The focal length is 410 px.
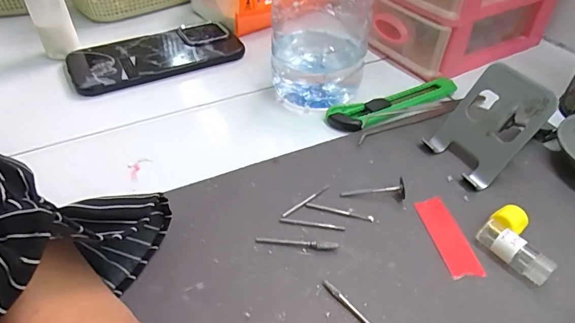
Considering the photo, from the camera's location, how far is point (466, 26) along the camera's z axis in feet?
1.239

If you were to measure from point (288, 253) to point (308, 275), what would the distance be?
1.9 cm

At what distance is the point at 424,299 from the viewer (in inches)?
9.04

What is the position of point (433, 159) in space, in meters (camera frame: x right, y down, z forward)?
(0.114, -0.002, 0.318)

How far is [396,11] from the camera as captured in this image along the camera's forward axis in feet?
1.329

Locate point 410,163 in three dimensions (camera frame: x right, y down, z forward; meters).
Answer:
(0.095, 0.002, 0.315)

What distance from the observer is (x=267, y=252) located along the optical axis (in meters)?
0.252

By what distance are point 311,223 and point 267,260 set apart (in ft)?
0.130

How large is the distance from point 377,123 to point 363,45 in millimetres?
67

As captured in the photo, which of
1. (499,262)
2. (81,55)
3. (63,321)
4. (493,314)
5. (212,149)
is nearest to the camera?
(63,321)

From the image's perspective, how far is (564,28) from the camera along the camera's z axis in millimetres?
457

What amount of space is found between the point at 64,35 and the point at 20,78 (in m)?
0.060

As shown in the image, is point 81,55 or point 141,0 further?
point 141,0

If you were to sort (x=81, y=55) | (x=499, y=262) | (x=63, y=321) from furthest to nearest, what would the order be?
1. (x=81, y=55)
2. (x=499, y=262)
3. (x=63, y=321)

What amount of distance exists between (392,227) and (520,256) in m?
0.075

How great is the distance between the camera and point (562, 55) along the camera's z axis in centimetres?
46.1

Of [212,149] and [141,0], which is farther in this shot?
[141,0]

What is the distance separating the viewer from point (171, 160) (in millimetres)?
366

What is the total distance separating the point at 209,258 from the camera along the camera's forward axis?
0.248 m

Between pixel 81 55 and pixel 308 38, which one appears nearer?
pixel 308 38

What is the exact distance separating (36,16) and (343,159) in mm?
331

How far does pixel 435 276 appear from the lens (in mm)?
241

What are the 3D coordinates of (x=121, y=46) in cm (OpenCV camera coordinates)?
(-17.2, -11.9, 42.1)
